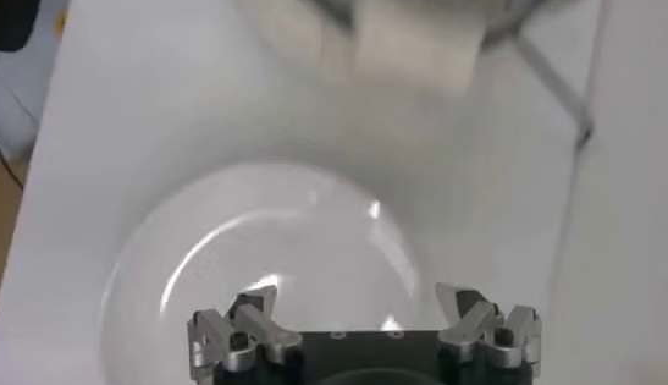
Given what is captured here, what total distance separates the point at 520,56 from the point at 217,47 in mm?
360

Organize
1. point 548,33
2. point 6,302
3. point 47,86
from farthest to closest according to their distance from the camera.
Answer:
point 47,86, point 548,33, point 6,302

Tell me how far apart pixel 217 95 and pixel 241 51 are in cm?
5.1

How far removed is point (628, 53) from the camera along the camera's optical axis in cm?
54.2

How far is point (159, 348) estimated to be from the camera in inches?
14.74

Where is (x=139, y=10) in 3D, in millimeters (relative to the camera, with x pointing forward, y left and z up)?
(381, 183, 171)

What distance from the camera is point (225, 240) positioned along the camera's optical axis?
1.283 feet

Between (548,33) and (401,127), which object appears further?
(548,33)

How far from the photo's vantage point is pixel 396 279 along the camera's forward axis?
0.432 meters

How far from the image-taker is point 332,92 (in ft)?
1.412

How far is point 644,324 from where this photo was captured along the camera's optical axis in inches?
21.37

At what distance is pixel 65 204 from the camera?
0.362 meters

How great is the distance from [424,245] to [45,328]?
379mm

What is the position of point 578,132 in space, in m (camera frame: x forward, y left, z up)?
(0.518, -0.318, 0.078)

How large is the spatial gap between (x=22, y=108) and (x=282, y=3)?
0.758m

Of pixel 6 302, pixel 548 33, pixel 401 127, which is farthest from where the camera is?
pixel 548 33

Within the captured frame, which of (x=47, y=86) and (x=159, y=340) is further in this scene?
(x=47, y=86)

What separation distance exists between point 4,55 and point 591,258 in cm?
106.4

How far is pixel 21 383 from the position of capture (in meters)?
0.350

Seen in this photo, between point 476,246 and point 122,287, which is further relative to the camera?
point 476,246

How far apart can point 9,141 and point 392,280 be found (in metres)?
0.830

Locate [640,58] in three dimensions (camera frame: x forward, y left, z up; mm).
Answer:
(547, -422, 185)

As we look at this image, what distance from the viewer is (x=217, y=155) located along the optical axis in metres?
0.398
